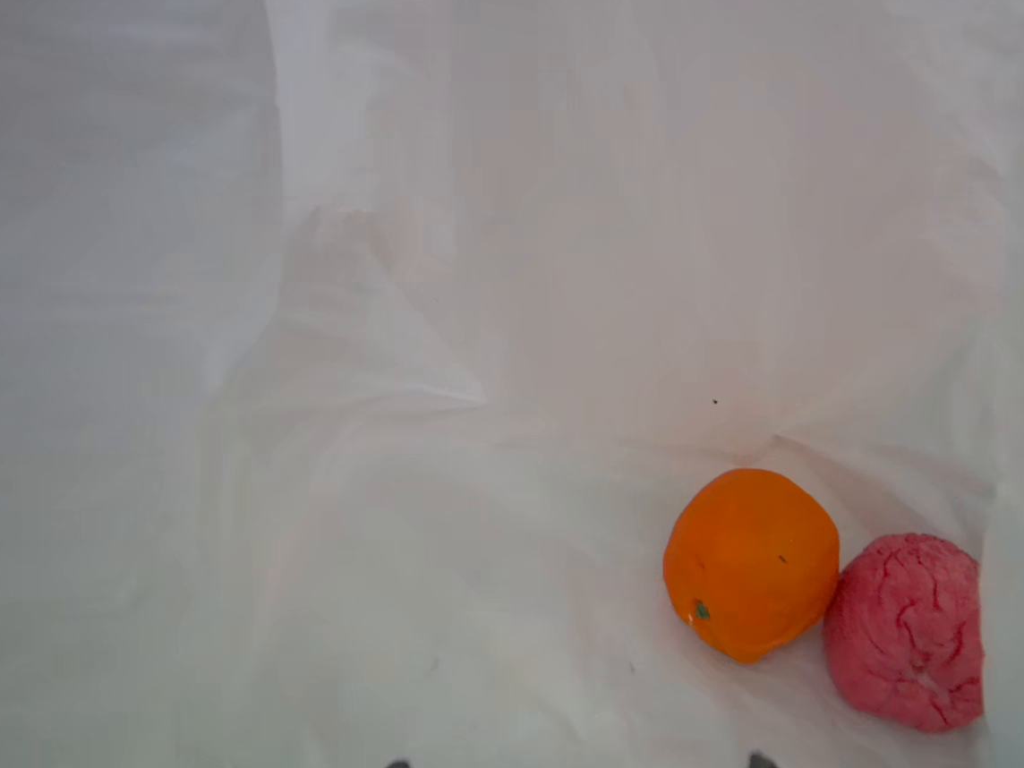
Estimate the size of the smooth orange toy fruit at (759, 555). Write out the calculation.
Physical size ≈ 7.1 cm
Edge pixels: (691, 626), (814, 499)
Size in pixels = √((814 − 691)² + (626 − 499)²) = 177 px
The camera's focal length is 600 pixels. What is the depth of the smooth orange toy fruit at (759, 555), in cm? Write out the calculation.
Distance = focal length × physical size / size in pixels = 600 × 7.1 / 177 = 24.1 cm
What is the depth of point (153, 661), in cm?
26.0
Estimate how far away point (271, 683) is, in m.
0.255
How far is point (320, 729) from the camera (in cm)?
24.0
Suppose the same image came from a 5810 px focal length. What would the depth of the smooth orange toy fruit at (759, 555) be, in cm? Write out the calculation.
Distance = focal length × physical size / size in pixels = 5810 × 7.1 / 177 = 233.1 cm
